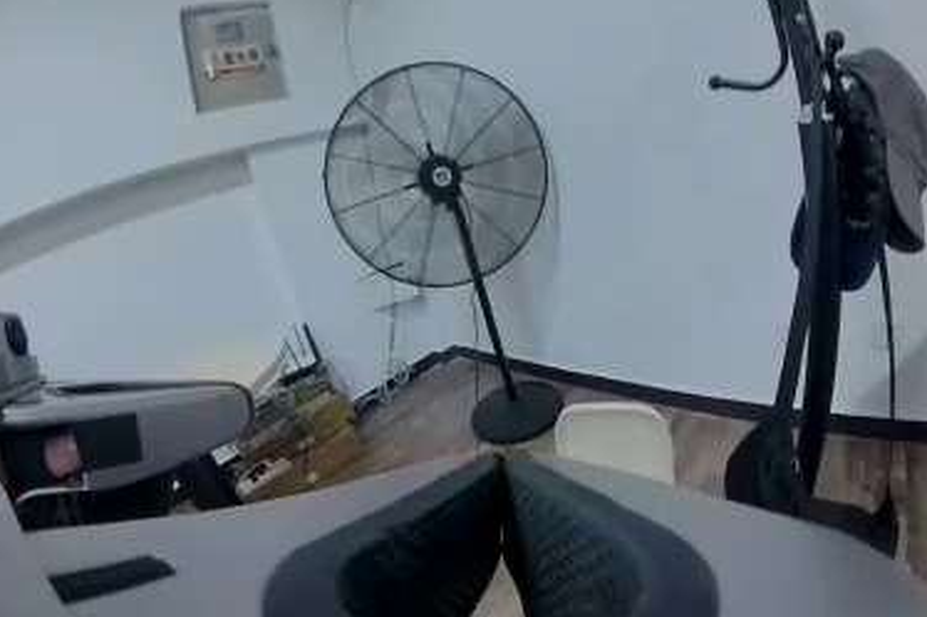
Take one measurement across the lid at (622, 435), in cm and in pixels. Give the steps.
True span ≈ 19.0 cm
Edge pixels: (558, 420), (672, 447)
Apparent span = sqrt((672 - 558)^2 + (447 - 420)^2) = 117 px
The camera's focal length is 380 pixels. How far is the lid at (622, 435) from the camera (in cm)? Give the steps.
Distance = focal length * true span / apparent span = 380 * 19.0 / 117 = 61.7 cm
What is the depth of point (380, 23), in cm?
184.9
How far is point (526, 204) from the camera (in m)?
1.453
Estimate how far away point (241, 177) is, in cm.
176.1
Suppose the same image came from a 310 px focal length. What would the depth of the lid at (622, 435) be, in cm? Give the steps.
Distance = focal length * true span / apparent span = 310 * 19.0 / 117 = 50.3 cm
